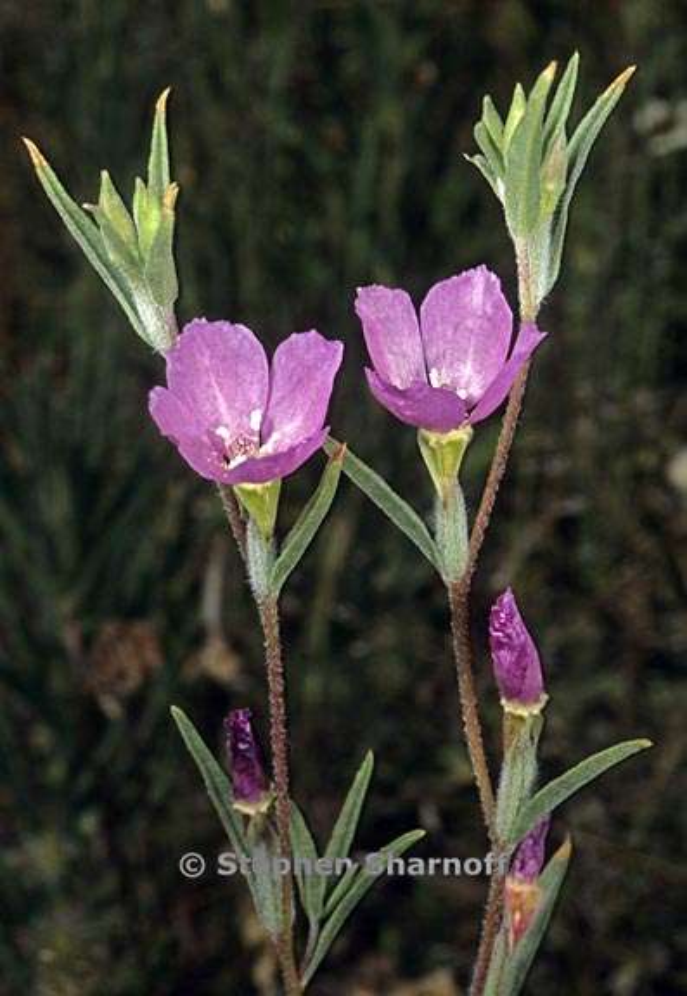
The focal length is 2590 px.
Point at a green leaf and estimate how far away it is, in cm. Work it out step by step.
Pixel: (578, 165)
Edges: (545, 291), (630, 66)
Span in pixels = √((630 − 545)² + (291 − 66)²) = 241 px
Actual span ≈ 2.6 cm
Distance = focal length × actual span ÷ span in pixels = 2590 × 2.6 ÷ 241 = 27.9 cm
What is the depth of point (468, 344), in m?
0.29
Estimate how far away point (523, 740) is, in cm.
28.8
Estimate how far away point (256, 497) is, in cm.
27.6
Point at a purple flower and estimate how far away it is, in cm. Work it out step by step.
Pixel: (244, 402)
Edges: (149, 407), (329, 395)
Span in pixels = √((329 − 149)² + (407 − 395)²) = 180 px
Actual span ≈ 2.0 cm
Distance = focal length × actual span ÷ span in pixels = 2590 × 2.0 ÷ 180 = 28.8 cm
